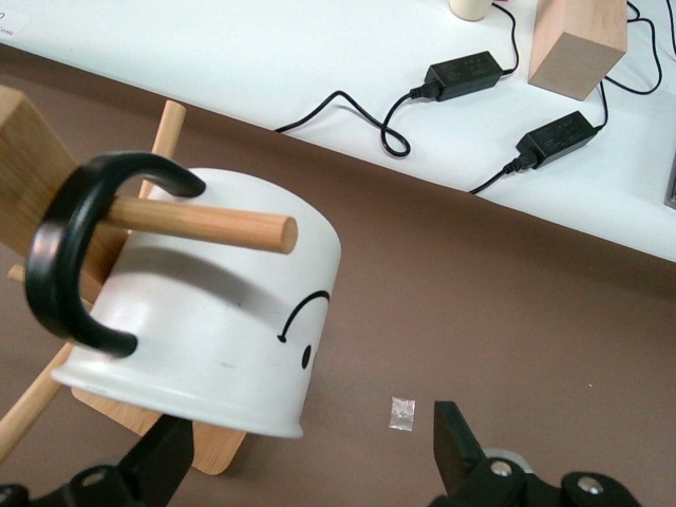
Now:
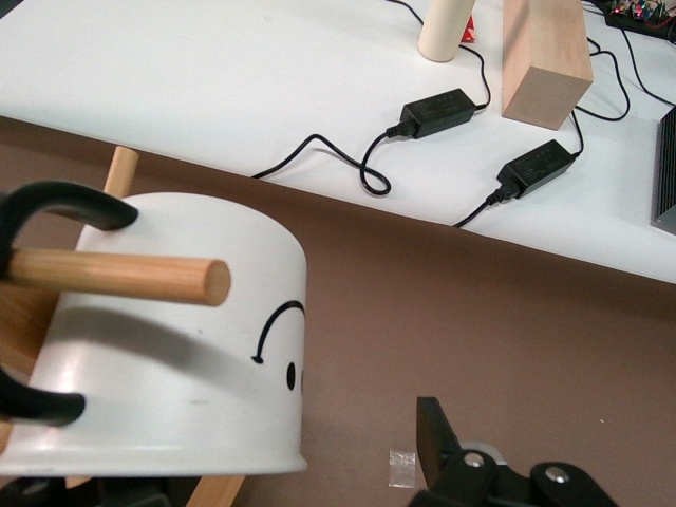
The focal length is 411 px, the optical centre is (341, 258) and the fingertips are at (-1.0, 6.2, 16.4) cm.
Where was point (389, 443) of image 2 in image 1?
[391, 390]
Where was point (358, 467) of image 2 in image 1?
[363, 409]
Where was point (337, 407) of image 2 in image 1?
[347, 354]
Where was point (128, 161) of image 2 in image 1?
[176, 114]
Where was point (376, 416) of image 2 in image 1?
[382, 366]
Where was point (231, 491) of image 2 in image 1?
[239, 437]
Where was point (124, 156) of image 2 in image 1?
[172, 109]
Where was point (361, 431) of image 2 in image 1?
[367, 378]
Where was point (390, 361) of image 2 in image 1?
[398, 317]
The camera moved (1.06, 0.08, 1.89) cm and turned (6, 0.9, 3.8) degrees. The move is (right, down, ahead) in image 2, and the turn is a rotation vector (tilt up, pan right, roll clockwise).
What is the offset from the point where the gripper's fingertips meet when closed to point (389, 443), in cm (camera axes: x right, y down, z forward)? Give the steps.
Same point in image 1: (391, 390)
Lens distortion: small
Corrected for the turn = (391, 390) rotated by (-6, -0.9, -3.8) degrees = (397, 435)
Shift in x = 397 - 389 = 8 px, too small to triangulate
Depth by eye ≈ 37.9 cm
Right of the camera = (x - centre x) × depth / focal length = (389 - 341) × 37.9 / 411 = 4.4 cm
Down from the camera = (y - centre y) × depth / focal length = (443 - 258) × 37.9 / 411 = 17.1 cm
From the fingertips = (right, down, depth) - fingertips = (4.4, 17.1, 37.9) - (-1.0, 6.2, 16.4) = (5.4, 10.9, 21.5) cm
Between the fingers? no
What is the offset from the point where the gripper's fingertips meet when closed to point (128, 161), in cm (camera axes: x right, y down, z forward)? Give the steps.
Same point in image 1: (176, 114)
Lens distortion: small
Corrected for the turn = (176, 114) rotated by (-6, -0.9, -3.8) degrees = (166, 171)
Shift in x = 166 - 128 = 38 px
Pixels from centre = 166 - 341 = -175 px
Depth = (focal length × move right - pixels from centre × move ahead) / shift = (411 × 1.06 - (-175) × 1.89) / 38 = (435.66 - (-330.75)) / 38 = 766.41 / 38 = 20.2 cm
Right of the camera = (x - centre x) × depth / focal length = (128 - 341) × 20.2 / 411 = -10.5 cm
Down from the camera = (y - centre y) × depth / focal length = (161 - 258) × 20.2 / 411 = -4.8 cm
From the fingertips = (right, down, depth) - fingertips = (-10.5, -4.8, 20.2) - (-1.0, 6.2, 16.4) = (-9.5, -11.0, 3.8) cm
Between the fingers? no
